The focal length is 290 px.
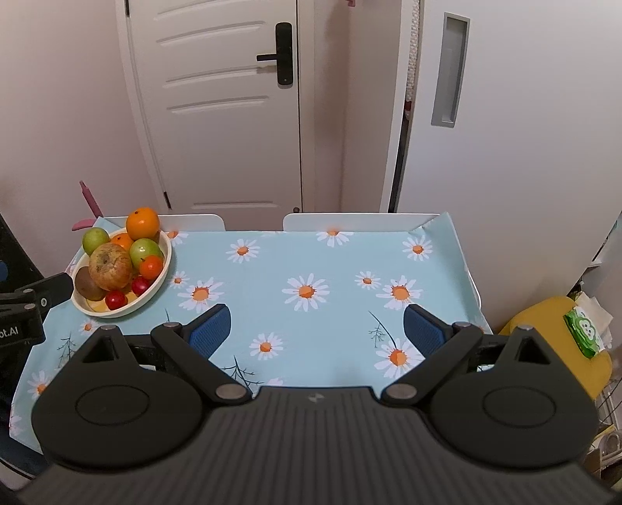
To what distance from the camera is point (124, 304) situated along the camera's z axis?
13.86 inches

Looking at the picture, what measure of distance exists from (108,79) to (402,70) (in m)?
1.212

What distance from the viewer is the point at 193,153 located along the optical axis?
4.208 ft

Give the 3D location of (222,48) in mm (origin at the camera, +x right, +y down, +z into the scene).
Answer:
(-376, -791, 958)

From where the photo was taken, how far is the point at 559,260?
67.3cm

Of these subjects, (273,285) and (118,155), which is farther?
(118,155)

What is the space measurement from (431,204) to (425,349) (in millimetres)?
486

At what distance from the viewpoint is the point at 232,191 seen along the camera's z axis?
144.1cm

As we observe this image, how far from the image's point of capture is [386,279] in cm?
41.3

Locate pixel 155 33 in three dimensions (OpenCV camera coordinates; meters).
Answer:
(-0.686, -0.896, 0.869)

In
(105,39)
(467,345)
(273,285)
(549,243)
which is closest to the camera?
(467,345)

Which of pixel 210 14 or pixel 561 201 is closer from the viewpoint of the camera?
pixel 561 201

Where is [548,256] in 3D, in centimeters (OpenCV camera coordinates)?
(69.9, 4.7, 65.8)

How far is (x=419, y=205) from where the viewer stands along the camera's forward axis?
54.2 centimetres

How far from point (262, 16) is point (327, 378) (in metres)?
1.206

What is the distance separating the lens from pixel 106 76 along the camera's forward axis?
2.772ft

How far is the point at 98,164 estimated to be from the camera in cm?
92.0

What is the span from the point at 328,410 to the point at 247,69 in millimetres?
1261

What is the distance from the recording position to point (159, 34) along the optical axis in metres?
0.876

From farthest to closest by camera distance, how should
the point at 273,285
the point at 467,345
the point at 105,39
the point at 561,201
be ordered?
the point at 105,39, the point at 561,201, the point at 273,285, the point at 467,345

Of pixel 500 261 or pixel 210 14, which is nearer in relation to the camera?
pixel 500 261

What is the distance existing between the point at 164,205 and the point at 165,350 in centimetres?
163.2

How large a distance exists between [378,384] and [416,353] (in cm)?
6.5
